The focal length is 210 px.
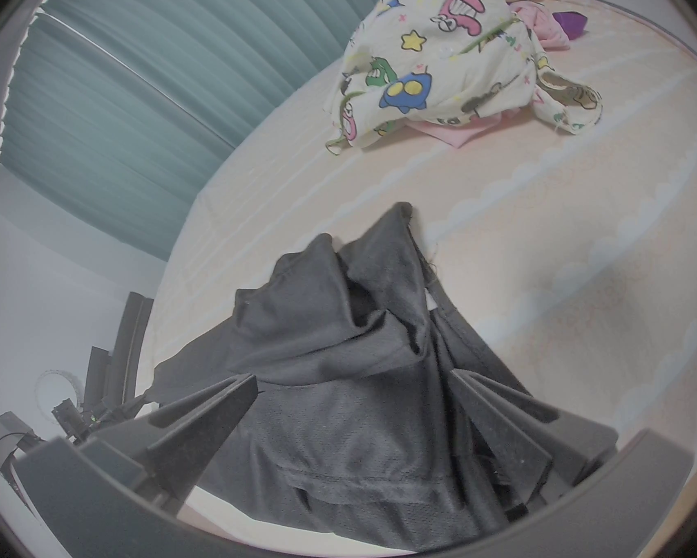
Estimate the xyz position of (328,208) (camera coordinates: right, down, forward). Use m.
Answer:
(-0.022, -0.077, 0.223)

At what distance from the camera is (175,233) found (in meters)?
1.702

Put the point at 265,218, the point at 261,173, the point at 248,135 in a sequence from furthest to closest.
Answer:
the point at 248,135 → the point at 261,173 → the point at 265,218

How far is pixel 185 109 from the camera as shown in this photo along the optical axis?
91.0 cm

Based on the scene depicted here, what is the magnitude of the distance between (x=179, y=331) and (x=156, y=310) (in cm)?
48.5

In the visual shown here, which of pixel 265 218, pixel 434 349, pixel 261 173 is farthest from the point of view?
pixel 261 173

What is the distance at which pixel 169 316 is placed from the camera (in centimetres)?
47.5

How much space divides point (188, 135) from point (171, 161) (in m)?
0.266

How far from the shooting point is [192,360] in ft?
0.893

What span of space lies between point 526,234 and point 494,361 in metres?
0.077

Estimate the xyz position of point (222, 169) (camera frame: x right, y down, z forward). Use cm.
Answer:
(-64.1, -55.1, 90.3)

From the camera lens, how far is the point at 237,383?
78 mm

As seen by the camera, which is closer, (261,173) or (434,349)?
(434,349)

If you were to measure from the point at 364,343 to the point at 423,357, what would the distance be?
0.112 ft

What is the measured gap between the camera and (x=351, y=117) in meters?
0.176

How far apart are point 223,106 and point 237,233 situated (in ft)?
4.382

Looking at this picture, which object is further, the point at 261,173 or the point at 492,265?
the point at 261,173

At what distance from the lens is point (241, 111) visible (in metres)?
1.052

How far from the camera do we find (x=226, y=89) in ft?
2.976

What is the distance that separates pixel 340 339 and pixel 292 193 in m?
0.241

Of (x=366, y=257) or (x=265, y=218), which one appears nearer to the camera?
(x=366, y=257)

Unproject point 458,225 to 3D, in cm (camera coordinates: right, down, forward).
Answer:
(7.6, -3.6, 13.3)

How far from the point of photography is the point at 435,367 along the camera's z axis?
0.334 ft
